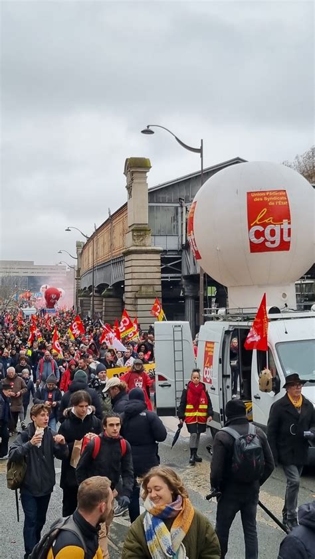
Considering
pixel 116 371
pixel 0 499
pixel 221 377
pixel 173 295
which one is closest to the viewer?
pixel 0 499

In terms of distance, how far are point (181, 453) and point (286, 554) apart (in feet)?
23.5

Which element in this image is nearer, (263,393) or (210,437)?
(263,393)

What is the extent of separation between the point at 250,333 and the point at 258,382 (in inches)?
31.1

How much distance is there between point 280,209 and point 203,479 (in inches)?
236

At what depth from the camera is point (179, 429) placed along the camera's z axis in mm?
9203

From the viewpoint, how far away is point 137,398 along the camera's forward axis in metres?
6.07

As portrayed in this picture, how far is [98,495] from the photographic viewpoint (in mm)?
3064

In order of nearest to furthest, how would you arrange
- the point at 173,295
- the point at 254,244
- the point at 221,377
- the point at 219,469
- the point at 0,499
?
1. the point at 219,469
2. the point at 0,499
3. the point at 221,377
4. the point at 254,244
5. the point at 173,295

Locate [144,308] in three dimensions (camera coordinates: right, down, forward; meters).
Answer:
(-0.74, 1.64, 29.55)

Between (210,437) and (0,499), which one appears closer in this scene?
(0,499)

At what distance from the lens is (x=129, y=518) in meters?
6.30

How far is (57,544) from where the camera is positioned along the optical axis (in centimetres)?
287

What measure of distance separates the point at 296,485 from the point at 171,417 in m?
7.36

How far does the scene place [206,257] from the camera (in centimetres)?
1202

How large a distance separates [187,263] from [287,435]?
2717cm

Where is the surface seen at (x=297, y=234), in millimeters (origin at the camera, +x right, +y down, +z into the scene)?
(3043, -990, 11305)

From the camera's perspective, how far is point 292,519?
584 cm

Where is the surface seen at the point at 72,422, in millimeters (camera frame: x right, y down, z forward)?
(-934, 1578, 5727)

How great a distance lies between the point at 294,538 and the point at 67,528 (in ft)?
4.08

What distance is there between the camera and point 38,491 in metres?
5.00

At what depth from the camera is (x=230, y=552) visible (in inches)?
213
